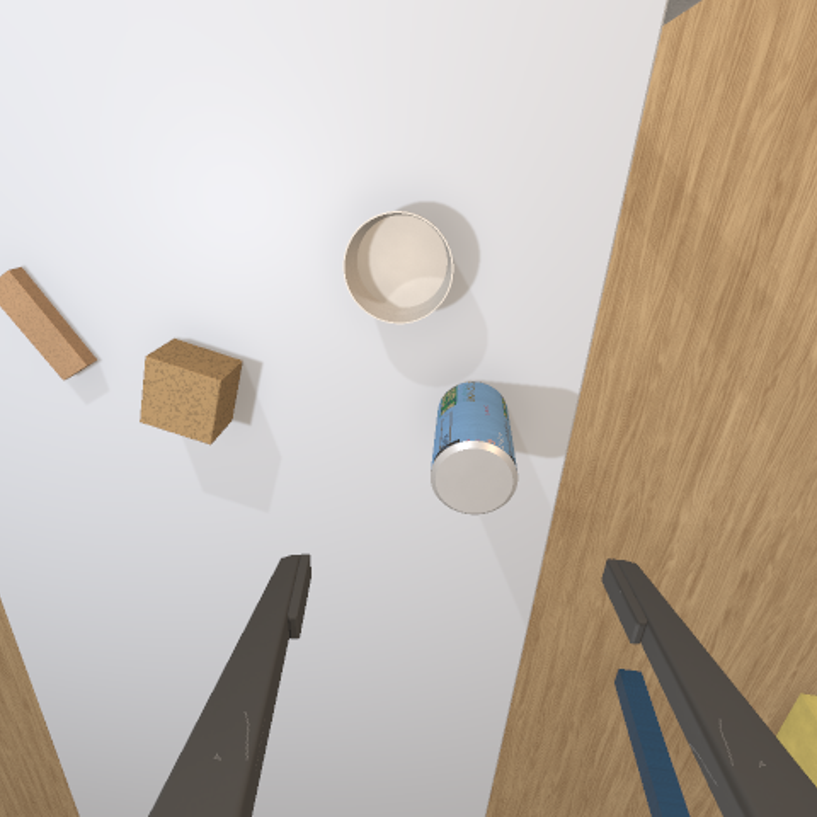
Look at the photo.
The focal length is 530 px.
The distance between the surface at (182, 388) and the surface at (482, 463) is 27.4 centimetres.
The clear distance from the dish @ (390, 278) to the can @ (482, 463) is 7.8 centimetres.
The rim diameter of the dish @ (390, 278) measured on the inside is 8.6 centimetres.
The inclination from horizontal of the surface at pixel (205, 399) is 0°.
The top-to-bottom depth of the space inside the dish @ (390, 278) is 3.1 centimetres.
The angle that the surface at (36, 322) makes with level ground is 1°.
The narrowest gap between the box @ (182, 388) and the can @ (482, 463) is 19.4 centimetres.
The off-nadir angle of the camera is 26°.
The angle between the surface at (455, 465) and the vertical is 89°.
